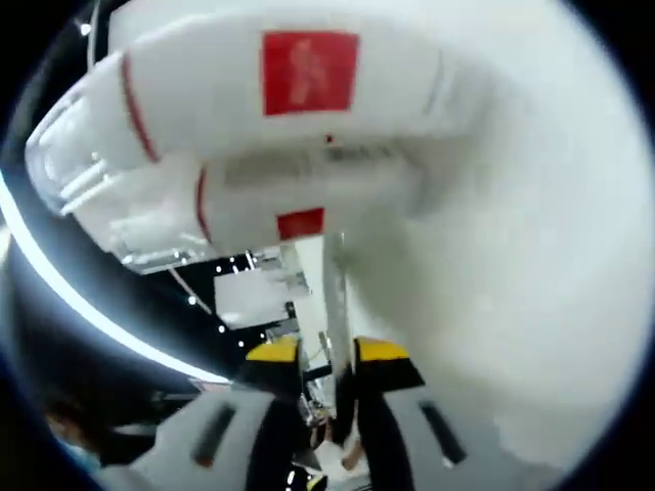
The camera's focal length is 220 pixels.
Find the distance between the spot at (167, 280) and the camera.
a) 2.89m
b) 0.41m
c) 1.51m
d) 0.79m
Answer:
a
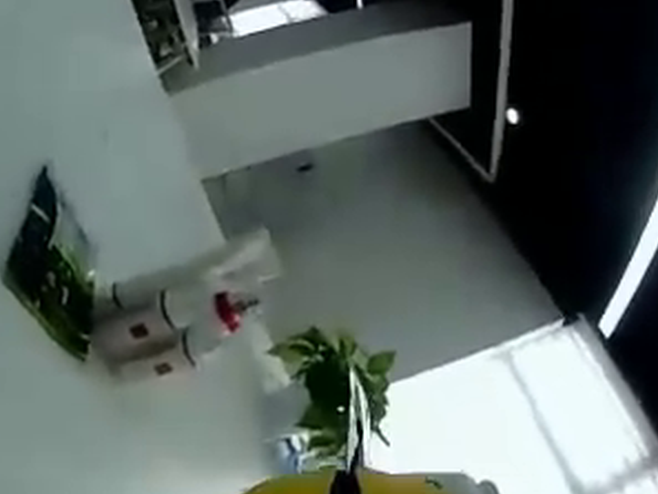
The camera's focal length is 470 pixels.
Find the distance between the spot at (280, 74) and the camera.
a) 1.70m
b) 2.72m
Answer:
b
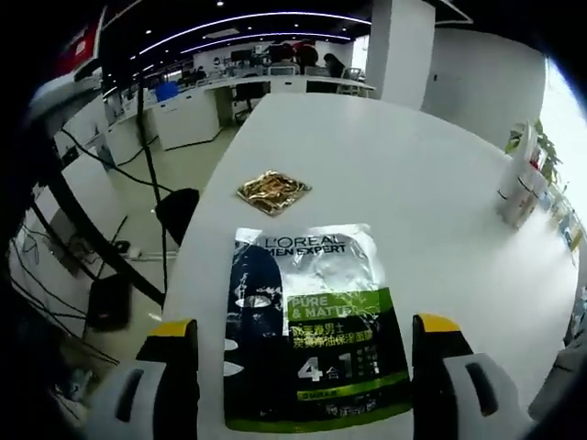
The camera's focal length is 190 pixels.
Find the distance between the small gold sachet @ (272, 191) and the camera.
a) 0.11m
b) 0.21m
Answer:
b
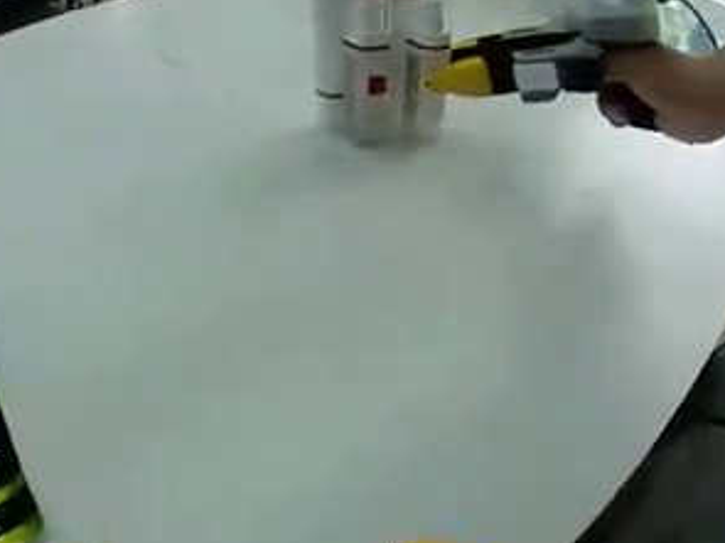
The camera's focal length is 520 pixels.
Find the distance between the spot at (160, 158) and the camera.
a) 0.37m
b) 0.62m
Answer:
a
